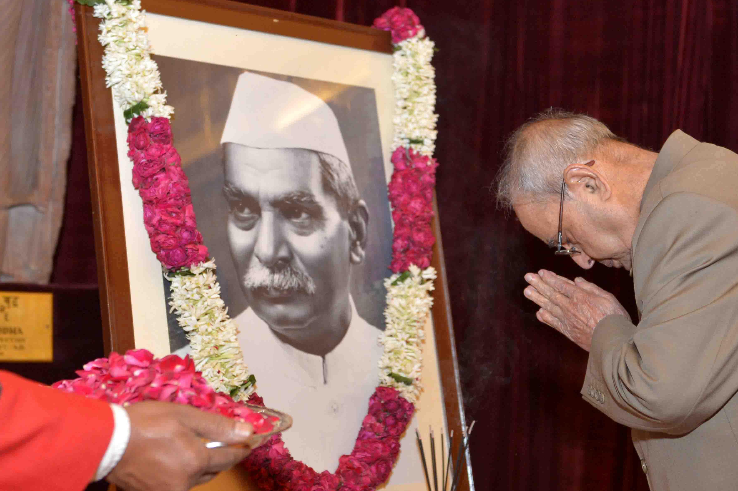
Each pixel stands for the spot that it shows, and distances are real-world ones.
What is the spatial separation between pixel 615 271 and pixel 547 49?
3.78 ft

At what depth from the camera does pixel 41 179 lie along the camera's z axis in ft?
12.3

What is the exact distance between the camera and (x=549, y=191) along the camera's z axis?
261cm

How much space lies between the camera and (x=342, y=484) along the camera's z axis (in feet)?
9.14

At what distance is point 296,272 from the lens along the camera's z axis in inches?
115

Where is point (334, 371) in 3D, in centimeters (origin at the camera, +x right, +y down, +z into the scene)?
(-11, 41, 294)

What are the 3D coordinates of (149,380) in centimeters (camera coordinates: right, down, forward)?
(-39, 24, 163)

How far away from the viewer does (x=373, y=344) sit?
3071 millimetres

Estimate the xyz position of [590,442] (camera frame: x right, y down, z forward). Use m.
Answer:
(1.10, 0.97, 4.49)

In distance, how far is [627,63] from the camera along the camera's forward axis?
4.54 metres

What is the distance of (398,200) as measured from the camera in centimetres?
319

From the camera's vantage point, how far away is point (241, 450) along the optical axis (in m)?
1.51

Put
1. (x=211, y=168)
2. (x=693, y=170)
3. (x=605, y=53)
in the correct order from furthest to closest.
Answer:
1. (x=605, y=53)
2. (x=211, y=168)
3. (x=693, y=170)

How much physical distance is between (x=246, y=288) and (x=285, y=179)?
388mm

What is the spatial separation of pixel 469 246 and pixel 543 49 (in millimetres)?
1055

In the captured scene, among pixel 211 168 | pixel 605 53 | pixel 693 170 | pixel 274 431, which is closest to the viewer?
pixel 274 431

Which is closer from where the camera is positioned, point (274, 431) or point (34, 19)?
point (274, 431)

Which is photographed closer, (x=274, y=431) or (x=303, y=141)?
(x=274, y=431)

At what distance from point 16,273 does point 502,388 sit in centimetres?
224

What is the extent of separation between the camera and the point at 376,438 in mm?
2918

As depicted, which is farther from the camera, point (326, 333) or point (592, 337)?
point (326, 333)

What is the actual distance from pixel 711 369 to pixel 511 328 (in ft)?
7.95

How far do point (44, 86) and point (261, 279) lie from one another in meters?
1.56
